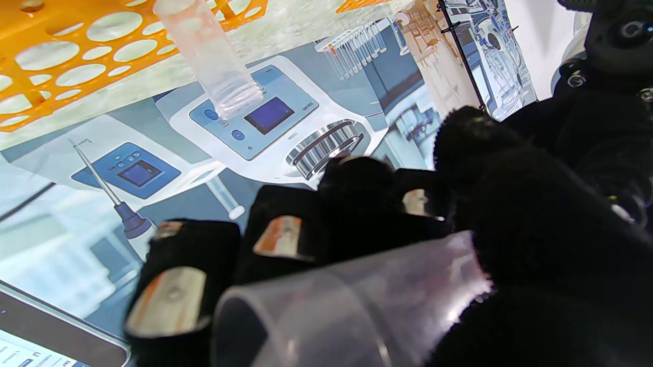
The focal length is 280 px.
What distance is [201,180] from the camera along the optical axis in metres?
0.573

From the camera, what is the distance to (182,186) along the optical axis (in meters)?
0.546

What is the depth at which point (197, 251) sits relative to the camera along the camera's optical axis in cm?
7.9

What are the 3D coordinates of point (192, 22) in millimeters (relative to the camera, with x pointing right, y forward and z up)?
(-76, 159, 94)

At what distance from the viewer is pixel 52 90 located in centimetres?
17.6

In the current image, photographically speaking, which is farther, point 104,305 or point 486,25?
point 486,25

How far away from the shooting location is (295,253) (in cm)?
7.9

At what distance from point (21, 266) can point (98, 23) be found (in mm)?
438

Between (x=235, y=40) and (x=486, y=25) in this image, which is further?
(x=486, y=25)

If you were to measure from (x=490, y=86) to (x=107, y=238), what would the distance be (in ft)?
6.210

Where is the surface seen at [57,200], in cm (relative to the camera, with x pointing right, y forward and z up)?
(-40.8, 42.0, -2.3)

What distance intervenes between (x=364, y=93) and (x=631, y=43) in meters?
0.938

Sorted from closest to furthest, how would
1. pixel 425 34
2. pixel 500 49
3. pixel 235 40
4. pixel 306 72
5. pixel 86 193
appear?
1. pixel 235 40
2. pixel 86 193
3. pixel 306 72
4. pixel 500 49
5. pixel 425 34

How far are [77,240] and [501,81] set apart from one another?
220.5 cm

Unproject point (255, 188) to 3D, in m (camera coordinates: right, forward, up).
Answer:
(-0.160, 0.654, -0.008)

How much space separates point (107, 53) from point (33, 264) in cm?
40.7

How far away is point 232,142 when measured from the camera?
63.5cm

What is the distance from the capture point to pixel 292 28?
0.495 meters

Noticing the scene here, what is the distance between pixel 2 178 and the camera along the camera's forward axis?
0.383 meters

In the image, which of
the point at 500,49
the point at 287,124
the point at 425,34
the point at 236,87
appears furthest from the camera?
the point at 425,34

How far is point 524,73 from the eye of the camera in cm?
231.7

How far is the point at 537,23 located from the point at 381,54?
103.55 inches
